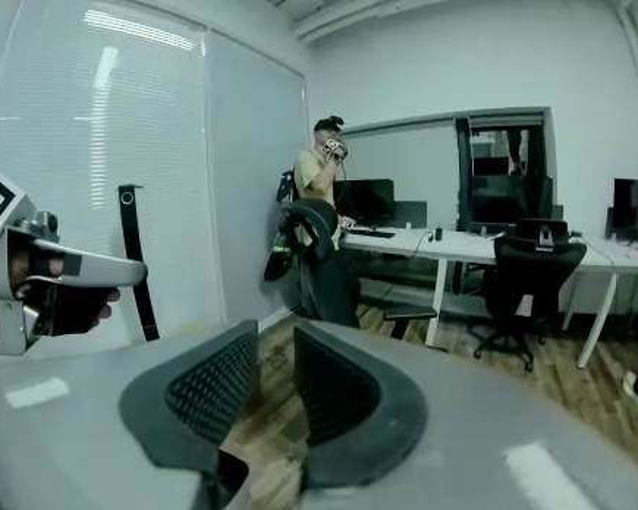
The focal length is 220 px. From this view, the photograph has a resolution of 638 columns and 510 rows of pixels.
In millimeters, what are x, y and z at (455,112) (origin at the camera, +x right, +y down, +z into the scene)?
(1235, -1155, 1576)

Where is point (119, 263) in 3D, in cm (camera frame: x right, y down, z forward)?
(-17.2, 1.5, 14.9)

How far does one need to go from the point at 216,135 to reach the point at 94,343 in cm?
141.4

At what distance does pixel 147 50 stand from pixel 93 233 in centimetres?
106.7

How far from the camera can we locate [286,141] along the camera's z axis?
5.858 ft

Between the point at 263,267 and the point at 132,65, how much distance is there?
65.18 inches

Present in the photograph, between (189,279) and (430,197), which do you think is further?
(430,197)

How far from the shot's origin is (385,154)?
211.3 cm

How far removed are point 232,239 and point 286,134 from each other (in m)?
1.083

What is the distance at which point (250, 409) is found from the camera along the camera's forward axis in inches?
44.56

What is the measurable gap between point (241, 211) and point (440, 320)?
6.389ft

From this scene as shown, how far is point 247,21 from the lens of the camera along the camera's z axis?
3.736 ft

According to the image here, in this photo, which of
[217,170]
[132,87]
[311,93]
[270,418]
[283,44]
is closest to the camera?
[132,87]

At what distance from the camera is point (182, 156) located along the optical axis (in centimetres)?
103.4

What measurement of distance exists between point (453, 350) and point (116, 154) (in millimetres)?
2467

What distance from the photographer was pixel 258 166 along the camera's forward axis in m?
1.557

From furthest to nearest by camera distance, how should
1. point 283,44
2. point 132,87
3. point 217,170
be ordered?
point 283,44, point 217,170, point 132,87

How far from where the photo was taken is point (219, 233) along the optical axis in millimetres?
1363

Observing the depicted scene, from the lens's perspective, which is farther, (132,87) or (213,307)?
(213,307)

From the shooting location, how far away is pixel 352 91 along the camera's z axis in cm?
190.8

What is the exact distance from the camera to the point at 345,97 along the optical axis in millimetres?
1964

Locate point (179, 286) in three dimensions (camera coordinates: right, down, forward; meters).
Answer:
(-0.809, 0.214, 1.164)

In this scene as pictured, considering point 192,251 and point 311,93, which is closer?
point 192,251
